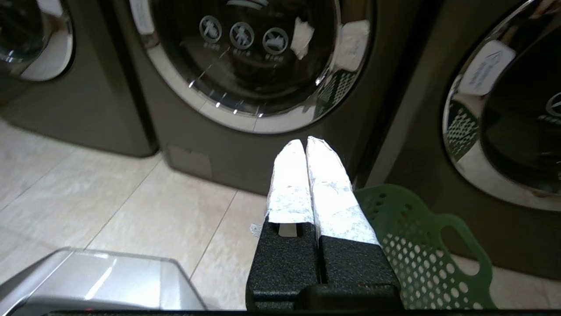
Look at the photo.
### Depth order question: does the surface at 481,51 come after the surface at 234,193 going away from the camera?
no

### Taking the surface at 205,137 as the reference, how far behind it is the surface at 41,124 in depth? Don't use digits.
twenty centimetres

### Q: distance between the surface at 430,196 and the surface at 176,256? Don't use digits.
seventy-four centimetres

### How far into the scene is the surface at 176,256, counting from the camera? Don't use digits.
eighty-four centimetres

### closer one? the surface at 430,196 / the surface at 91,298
the surface at 91,298

